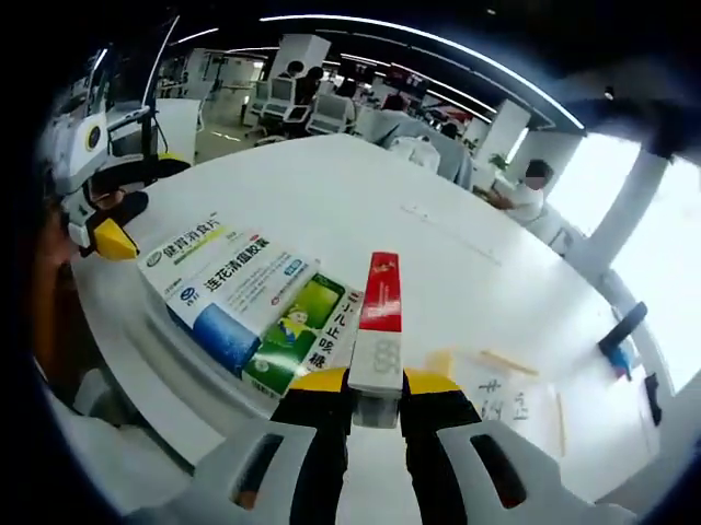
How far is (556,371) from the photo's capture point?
1.035 feet

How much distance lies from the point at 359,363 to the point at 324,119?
9.573 feet

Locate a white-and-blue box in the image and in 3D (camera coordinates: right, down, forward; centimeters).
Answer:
(228, 291), at (-11.3, 2.0, 15.5)

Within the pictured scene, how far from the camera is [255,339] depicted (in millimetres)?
140

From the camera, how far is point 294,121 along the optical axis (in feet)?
7.428

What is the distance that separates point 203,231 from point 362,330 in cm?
18.9

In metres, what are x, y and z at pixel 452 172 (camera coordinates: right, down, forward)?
(0.437, -0.518, 1.156)

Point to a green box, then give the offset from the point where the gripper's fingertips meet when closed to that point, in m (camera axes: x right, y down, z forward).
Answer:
(298, 335), offset (-0.066, -0.005, 0.032)

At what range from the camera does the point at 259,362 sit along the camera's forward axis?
0.132 meters

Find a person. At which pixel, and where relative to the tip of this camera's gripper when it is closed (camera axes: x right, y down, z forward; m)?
(530, 198), offset (1.284, -0.616, 1.416)

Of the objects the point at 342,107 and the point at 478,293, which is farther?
the point at 342,107

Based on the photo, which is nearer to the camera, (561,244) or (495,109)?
(561,244)

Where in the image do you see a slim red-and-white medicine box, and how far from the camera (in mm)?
(379, 326), 125 mm

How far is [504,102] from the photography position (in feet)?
12.735

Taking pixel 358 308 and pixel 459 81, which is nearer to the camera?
pixel 358 308

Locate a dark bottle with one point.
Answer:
(620, 328)

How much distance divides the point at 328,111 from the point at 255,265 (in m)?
2.797

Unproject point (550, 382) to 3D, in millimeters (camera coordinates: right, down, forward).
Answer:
(316, 207, 286)

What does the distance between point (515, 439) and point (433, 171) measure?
1.216m

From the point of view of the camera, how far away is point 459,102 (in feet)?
13.966

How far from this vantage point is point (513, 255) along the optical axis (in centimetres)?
62.8

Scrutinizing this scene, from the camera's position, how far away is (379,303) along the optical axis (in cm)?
14.5

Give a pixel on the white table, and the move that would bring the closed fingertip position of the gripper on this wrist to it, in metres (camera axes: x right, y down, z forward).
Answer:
(329, 208), offset (-0.094, -0.165, 0.295)
